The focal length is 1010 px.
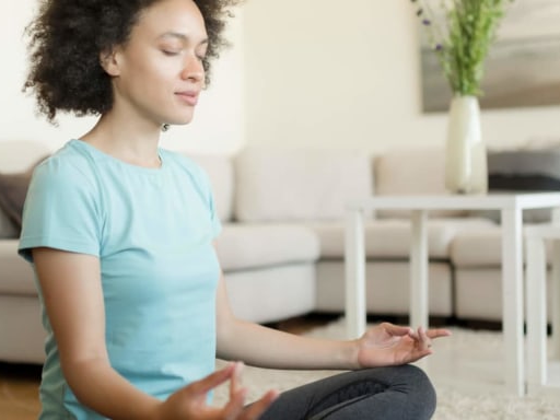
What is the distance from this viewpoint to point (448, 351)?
320 centimetres

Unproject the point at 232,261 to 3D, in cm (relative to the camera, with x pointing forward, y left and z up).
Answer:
(343, 16, -18)

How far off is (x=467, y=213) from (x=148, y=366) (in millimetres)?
3474

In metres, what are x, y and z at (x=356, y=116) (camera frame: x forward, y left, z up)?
(5.48, -0.41, 0.51)

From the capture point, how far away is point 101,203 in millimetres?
1115

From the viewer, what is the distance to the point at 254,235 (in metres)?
3.62

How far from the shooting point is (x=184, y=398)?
844 millimetres

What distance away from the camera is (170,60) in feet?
3.89

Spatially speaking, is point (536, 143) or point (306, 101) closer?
point (536, 143)

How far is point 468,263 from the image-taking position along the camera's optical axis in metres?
3.74

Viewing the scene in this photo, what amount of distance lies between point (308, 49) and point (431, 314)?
2.19 m

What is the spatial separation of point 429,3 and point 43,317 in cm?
428

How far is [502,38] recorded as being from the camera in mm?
4953

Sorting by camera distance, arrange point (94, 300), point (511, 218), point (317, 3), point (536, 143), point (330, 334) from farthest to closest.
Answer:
point (317, 3), point (536, 143), point (330, 334), point (511, 218), point (94, 300)

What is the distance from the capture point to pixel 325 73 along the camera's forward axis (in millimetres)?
5580

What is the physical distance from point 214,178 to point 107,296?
3.48m

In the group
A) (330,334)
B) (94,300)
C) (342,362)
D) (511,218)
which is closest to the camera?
(94,300)

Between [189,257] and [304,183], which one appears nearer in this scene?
[189,257]

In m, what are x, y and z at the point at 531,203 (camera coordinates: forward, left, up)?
(2.66, -0.66, 0.02)

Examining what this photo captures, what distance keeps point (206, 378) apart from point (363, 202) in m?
2.04

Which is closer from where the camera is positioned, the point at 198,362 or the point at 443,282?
the point at 198,362

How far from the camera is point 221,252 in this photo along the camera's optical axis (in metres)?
3.38

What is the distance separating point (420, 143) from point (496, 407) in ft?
9.67
